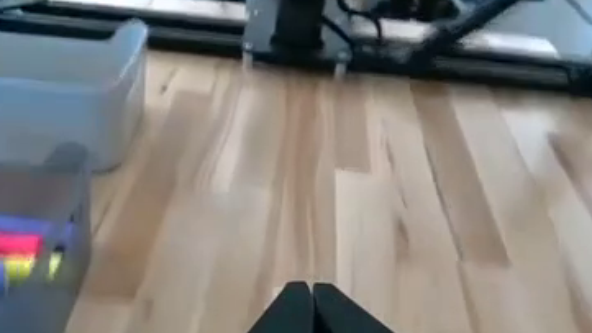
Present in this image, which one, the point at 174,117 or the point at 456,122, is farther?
the point at 456,122

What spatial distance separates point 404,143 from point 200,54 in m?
0.275

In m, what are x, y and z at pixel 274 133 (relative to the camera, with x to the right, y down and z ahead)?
(-0.021, -0.031, 0.522)

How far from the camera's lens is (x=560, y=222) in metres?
0.453

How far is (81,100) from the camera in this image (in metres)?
0.387

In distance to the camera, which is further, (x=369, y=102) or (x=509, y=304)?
(x=369, y=102)

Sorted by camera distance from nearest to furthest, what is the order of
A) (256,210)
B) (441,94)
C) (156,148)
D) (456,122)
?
(256,210), (156,148), (456,122), (441,94)

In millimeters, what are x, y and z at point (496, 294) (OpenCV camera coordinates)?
(141, 91, 375)

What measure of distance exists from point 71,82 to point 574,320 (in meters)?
0.479

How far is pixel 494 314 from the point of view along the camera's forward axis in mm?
358

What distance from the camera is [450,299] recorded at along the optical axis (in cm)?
36.5

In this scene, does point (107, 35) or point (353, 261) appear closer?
point (353, 261)

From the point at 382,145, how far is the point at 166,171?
0.686ft

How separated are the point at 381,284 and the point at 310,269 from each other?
5.0 centimetres

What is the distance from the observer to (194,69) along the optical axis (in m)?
0.620

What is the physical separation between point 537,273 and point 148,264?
285mm

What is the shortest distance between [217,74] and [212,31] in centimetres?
9.5

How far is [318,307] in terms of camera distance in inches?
3.58

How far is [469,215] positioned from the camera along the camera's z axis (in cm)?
44.6

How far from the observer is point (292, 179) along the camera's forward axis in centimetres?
46.3

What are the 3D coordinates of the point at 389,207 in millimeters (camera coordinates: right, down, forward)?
(77, 35, 443)

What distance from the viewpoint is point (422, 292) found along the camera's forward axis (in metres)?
0.368

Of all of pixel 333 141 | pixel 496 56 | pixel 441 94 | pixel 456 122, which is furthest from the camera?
pixel 496 56
